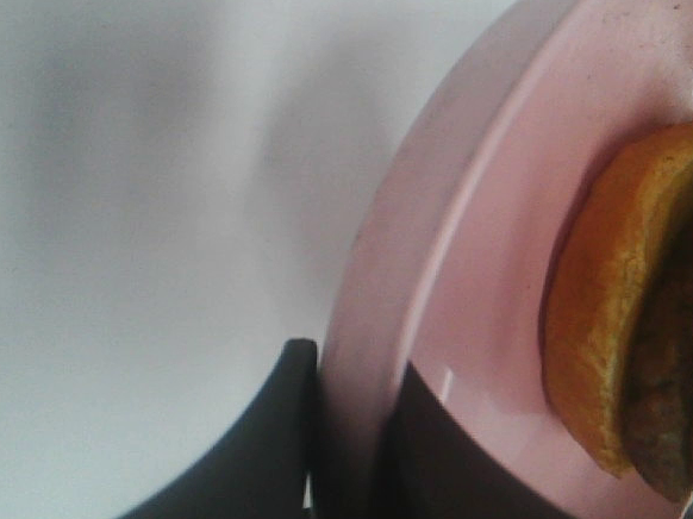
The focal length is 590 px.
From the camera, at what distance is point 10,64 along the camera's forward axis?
0.141 meters

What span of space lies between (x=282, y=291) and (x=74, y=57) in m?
0.096

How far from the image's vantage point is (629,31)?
13.5 cm

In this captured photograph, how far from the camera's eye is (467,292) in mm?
137

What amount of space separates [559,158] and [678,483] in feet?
0.279

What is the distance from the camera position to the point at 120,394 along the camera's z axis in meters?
0.179

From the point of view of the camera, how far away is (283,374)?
101 mm

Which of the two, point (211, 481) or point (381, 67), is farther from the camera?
point (381, 67)

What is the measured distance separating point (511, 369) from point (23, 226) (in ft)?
0.425

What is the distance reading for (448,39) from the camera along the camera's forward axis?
22.5cm

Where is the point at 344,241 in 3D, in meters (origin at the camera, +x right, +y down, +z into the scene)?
(-0.001, -0.007, 0.217)

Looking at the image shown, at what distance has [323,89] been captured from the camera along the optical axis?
196 mm

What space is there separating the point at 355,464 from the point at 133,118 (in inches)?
4.64

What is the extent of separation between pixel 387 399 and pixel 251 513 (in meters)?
0.026

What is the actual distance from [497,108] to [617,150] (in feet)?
0.288

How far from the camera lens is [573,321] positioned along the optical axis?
153 millimetres

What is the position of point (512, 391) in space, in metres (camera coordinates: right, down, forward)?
(0.043, 0.034, 0.156)

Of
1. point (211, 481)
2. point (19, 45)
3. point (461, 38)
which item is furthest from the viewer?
point (461, 38)

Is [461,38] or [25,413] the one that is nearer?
[25,413]

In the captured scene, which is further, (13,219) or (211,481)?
(13,219)

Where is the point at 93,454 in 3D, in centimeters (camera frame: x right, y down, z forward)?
(-7.4, 5.7, 17.8)

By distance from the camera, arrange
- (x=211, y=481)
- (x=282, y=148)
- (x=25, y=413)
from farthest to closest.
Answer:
(x=282, y=148), (x=25, y=413), (x=211, y=481)

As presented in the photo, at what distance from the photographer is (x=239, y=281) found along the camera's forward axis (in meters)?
0.194
